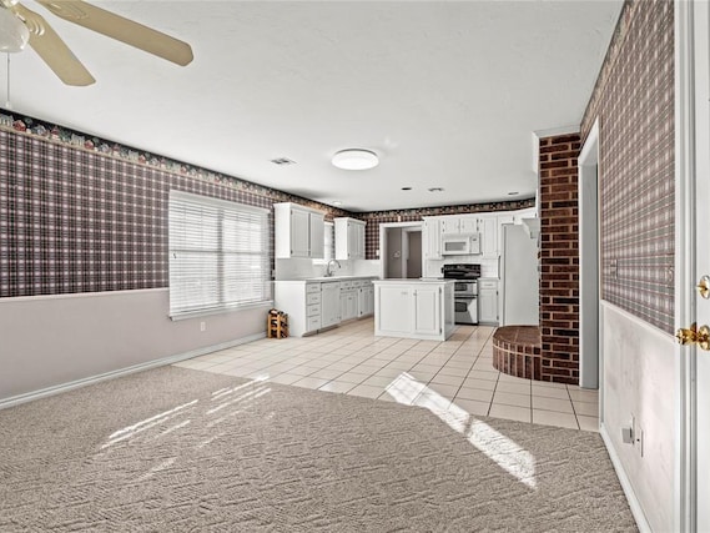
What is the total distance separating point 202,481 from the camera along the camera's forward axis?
1986mm

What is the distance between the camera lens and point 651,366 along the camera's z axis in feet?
4.58

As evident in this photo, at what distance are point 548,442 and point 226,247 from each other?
4.49 meters

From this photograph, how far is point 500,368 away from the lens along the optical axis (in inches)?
149

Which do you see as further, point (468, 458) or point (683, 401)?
point (468, 458)

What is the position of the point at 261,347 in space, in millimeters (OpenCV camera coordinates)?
(-1288, 1126, 5248)

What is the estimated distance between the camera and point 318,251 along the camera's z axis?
6.76 meters

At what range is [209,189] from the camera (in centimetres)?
505

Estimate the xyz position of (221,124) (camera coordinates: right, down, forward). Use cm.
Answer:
(-119, -128, 341)

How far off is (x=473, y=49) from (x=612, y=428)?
7.68ft

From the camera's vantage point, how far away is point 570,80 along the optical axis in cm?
254

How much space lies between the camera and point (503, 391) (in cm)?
322

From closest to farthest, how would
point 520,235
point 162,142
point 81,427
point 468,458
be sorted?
point 468,458, point 81,427, point 162,142, point 520,235

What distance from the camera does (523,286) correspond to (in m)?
5.22

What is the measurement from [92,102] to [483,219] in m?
6.20

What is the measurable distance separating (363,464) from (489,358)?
107 inches

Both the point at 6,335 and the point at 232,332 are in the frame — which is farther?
the point at 232,332

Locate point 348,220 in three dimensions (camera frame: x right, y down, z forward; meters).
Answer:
(-0.12, -0.97, 7.87)

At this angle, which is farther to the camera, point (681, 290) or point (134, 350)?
point (134, 350)

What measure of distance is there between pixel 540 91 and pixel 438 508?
279cm

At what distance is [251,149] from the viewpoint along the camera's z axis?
4.11 metres

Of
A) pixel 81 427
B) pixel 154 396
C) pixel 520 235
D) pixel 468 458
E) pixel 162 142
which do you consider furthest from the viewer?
pixel 520 235

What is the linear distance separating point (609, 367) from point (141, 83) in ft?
11.6
